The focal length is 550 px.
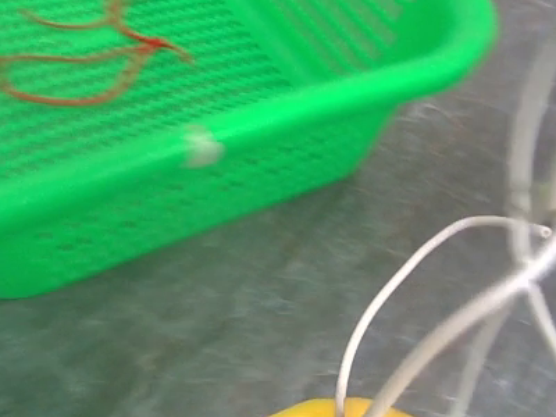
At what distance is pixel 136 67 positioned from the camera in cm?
30.3

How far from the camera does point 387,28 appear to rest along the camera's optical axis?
26.2 cm

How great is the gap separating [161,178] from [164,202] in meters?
0.044

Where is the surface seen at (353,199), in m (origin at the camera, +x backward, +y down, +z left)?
(-0.273, -0.005, -0.038)

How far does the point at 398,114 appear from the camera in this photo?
1.035 feet

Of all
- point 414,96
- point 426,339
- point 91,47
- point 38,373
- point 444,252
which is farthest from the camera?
point 91,47

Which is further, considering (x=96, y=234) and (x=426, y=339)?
(x=426, y=339)

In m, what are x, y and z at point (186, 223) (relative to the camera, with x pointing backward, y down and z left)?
(-0.221, 0.006, 0.036)

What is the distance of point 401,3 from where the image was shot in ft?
0.824

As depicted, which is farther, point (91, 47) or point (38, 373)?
point (91, 47)

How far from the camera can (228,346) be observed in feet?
0.720

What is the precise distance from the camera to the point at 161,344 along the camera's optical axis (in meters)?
0.217

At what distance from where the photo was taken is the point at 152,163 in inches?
5.76

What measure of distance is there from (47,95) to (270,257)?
0.461 feet

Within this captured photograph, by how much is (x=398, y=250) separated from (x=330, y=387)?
0.076 metres

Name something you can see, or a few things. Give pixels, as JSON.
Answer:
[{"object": "white cable", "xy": [527, 268]}]

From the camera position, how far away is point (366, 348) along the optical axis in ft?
0.734

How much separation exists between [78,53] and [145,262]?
136mm
